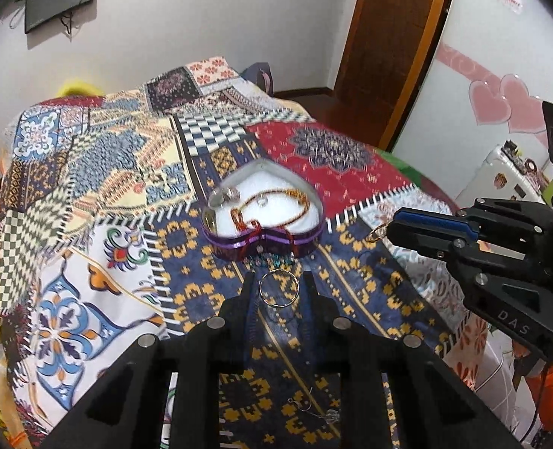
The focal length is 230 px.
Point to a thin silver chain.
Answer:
(331, 416)

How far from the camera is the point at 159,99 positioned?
518 millimetres

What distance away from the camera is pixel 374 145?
1504mm

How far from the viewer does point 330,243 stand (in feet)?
0.653

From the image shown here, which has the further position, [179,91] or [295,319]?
[179,91]

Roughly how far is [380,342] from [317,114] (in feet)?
6.181

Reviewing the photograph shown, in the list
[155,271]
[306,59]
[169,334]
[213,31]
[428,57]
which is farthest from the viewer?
[306,59]

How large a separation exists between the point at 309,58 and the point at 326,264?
198.9 cm

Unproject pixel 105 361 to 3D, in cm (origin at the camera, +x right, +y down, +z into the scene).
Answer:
(-11.3, 9.1, 10.2)

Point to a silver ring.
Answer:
[279,290]

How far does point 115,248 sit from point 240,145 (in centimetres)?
18.9

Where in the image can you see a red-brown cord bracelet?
(272, 205)

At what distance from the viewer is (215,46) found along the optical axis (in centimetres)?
107.8

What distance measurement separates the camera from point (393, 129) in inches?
40.26

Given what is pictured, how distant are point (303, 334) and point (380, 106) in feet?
6.244

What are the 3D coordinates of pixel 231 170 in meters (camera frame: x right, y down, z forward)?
(-0.051, -0.062, 0.256)

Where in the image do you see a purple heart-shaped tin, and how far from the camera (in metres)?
(265, 242), 0.180 metres

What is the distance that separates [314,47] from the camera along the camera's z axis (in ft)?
4.885

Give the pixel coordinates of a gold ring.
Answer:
[377,234]

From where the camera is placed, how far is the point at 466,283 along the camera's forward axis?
79 mm

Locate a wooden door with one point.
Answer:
[389, 54]

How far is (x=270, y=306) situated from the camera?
166mm

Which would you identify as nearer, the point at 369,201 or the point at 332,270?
the point at 332,270
